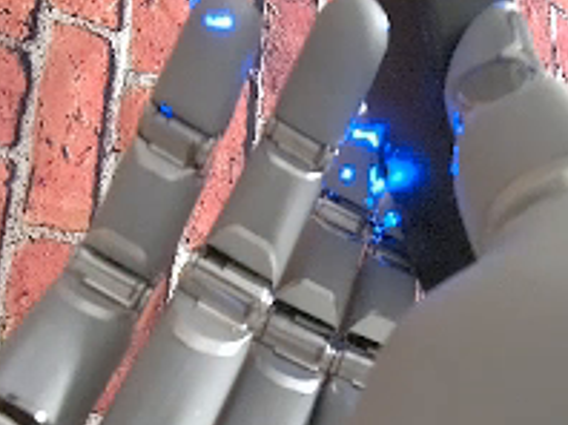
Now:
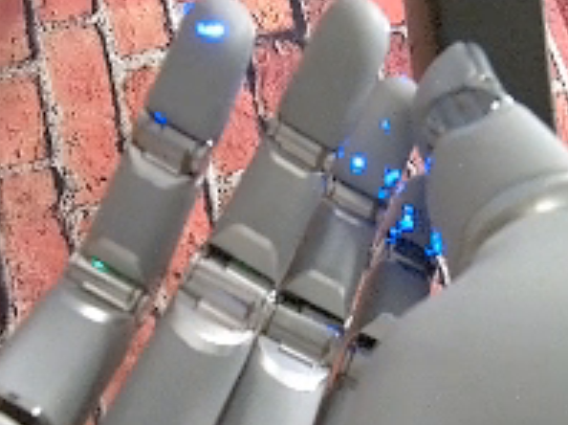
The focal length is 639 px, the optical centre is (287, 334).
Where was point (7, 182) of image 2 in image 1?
out of view
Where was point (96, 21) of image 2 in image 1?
out of view
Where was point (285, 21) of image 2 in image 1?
out of view
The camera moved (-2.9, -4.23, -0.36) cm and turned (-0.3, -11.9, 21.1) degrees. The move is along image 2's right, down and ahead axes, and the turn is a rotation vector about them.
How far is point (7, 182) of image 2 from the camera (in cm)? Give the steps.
Same point in image 1: out of view, so can't triangulate
Depth by eye ≈ 60.3 cm
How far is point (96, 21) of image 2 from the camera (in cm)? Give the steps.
Same point in image 1: out of view, so can't triangulate
Depth by eye ≈ 64.9 cm
